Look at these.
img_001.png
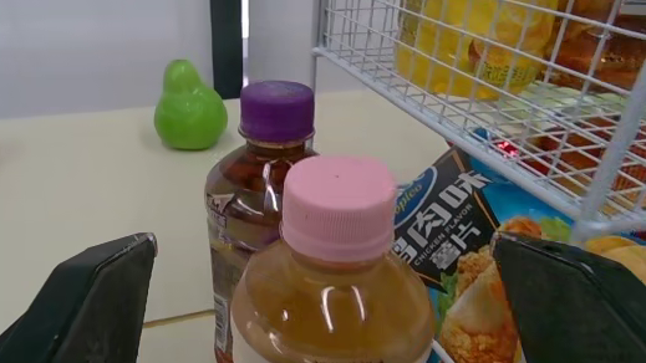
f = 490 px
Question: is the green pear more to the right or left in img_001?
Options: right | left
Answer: left

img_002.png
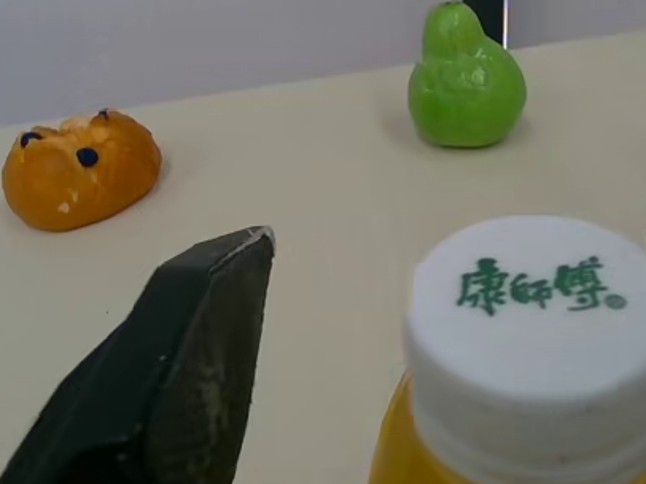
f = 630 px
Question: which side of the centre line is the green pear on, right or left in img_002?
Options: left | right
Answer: right

